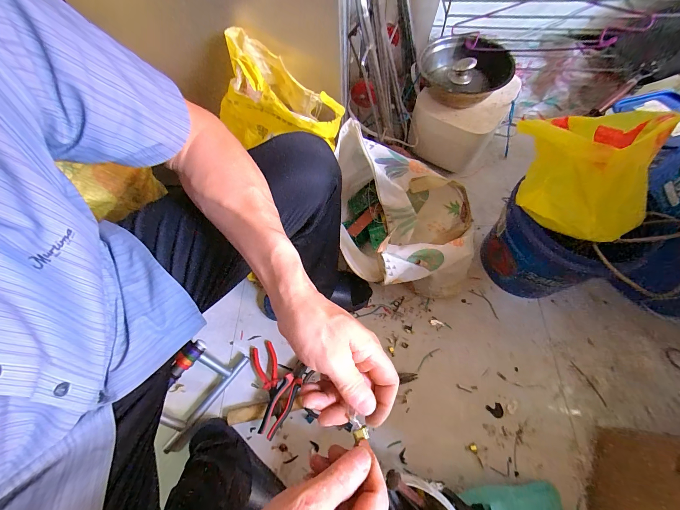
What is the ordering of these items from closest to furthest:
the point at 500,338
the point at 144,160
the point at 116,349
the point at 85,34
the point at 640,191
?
the point at 85,34 → the point at 144,160 → the point at 116,349 → the point at 640,191 → the point at 500,338

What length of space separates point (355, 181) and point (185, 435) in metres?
0.73

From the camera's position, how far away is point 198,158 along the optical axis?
0.30 m

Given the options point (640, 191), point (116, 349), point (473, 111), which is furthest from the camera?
point (473, 111)

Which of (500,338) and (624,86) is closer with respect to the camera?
(500,338)

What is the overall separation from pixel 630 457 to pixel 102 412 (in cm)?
91.4

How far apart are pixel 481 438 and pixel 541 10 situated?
122.9cm

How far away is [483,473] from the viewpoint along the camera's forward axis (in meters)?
0.61

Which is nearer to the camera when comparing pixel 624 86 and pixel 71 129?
pixel 71 129

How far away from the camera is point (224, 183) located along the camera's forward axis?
0.977ft

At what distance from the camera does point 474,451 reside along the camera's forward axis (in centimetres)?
62.4

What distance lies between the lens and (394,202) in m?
0.65

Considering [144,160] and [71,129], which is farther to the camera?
[144,160]

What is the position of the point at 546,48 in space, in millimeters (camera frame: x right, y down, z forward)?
(725, -723, 1000)

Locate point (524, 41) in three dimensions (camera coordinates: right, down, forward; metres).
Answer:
(0.639, -0.739, 0.989)

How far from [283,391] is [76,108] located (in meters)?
0.62

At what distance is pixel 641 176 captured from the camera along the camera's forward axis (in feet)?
1.42

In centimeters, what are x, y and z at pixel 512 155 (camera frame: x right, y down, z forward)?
(58.7, -33.9, 97.4)

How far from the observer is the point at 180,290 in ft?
1.25

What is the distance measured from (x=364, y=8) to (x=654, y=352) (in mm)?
1034

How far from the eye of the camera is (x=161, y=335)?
375 millimetres

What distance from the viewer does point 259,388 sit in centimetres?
70.3

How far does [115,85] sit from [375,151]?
17.63 inches
